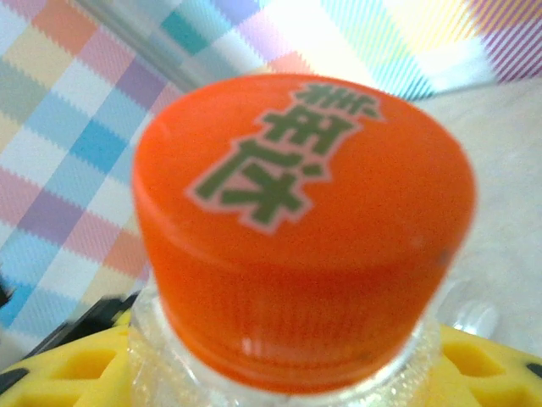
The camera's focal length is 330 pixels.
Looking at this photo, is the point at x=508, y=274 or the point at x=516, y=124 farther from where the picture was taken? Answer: point at x=516, y=124
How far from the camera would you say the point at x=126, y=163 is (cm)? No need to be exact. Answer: 74
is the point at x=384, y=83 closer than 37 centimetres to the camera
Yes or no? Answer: no
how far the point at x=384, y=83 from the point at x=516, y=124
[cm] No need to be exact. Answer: 21
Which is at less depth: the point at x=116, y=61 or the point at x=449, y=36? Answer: point at x=449, y=36
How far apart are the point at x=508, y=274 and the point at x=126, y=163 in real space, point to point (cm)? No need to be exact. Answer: 71
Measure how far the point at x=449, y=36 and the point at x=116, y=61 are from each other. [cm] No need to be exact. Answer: 64
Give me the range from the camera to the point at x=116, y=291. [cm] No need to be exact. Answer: 74
